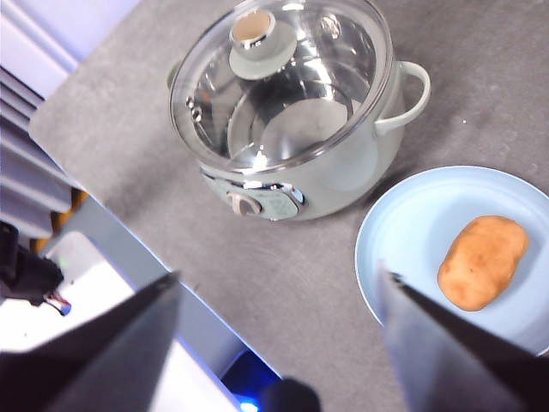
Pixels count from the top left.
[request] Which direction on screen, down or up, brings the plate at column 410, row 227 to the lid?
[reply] Up
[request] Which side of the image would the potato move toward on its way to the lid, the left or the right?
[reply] Left
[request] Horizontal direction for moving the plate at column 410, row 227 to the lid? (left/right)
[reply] Left
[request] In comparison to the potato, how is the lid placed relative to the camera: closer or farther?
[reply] Farther
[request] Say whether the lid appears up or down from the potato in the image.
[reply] Up
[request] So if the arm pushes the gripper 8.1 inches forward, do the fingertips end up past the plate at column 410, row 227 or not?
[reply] No
